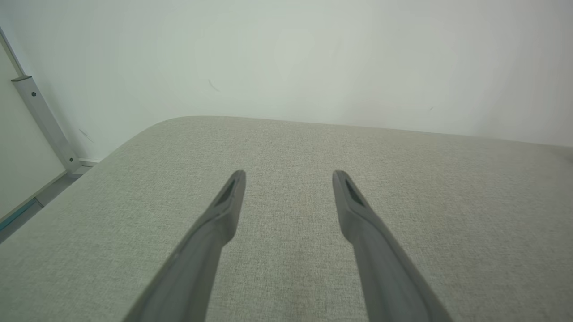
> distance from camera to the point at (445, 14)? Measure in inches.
Looks like 16.9 in.
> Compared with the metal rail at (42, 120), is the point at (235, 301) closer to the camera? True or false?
true
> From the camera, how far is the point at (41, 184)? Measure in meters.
Estimated at 0.569 m.
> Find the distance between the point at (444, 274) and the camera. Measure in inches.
About 6.6 in.
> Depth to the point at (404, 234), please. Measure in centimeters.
The point at (404, 234) sits about 19.5 cm away.
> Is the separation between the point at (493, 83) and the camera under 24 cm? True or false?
false
